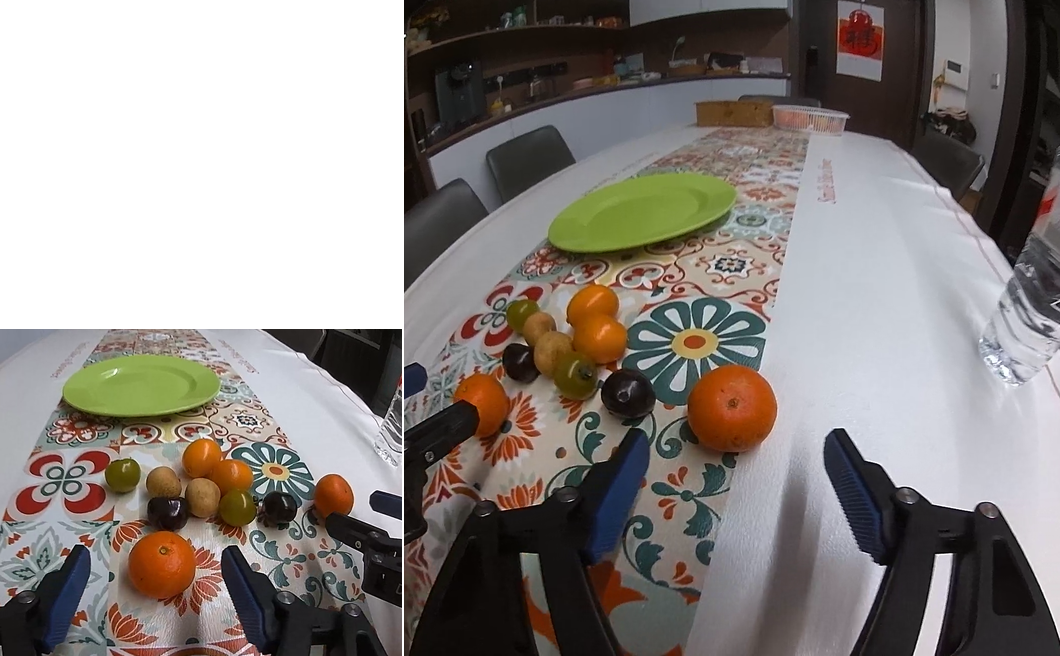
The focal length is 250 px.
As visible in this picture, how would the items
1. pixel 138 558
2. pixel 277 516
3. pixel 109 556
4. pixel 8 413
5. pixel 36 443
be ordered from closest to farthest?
1. pixel 138 558
2. pixel 109 556
3. pixel 277 516
4. pixel 36 443
5. pixel 8 413

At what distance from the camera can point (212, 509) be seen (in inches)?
6.85

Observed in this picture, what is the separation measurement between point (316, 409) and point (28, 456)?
409 mm

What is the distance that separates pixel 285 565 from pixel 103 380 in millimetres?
339

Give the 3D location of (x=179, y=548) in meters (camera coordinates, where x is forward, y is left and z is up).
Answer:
(0.133, 0.011, -0.031)

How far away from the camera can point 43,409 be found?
274 mm

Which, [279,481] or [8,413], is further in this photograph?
[8,413]

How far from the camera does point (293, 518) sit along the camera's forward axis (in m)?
0.182

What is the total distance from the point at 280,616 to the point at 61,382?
0.431 metres

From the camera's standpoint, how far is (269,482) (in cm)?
22.2

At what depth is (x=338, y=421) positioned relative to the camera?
34.3 centimetres

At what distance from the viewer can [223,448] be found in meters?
0.249

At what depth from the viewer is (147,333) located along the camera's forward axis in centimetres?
60.4

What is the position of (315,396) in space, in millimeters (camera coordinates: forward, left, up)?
(396, -218, 169)

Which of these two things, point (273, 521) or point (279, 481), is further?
point (279, 481)

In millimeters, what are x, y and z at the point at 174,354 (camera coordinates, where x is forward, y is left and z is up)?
(455, 46, 287)

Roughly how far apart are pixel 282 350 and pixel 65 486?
69.6cm

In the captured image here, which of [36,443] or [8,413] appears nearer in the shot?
[36,443]

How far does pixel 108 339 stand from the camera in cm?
54.2

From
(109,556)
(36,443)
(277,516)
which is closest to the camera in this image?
(109,556)

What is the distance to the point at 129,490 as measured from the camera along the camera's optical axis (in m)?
0.188

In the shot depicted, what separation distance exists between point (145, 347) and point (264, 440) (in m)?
0.398

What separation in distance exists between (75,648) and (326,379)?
0.649 meters
